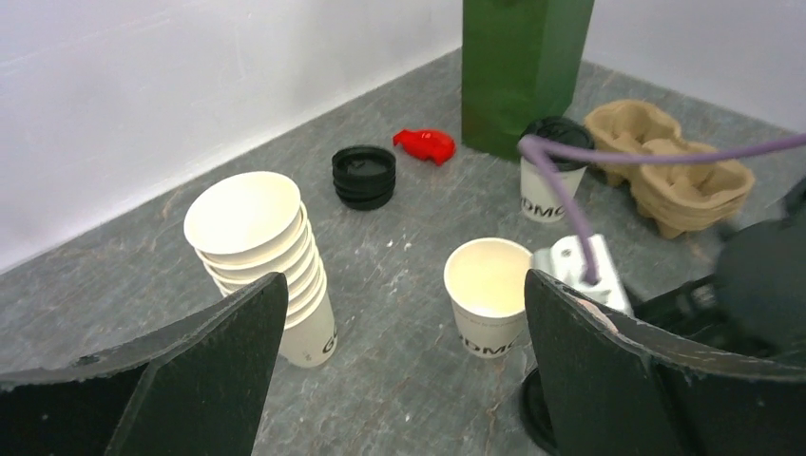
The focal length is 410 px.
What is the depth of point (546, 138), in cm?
48.9
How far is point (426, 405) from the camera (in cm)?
41.0
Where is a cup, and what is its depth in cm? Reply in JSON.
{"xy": [488, 263], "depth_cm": 41.5}
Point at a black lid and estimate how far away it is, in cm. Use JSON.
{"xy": [558, 128], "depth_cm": 49.7}
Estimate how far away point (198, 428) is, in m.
0.086
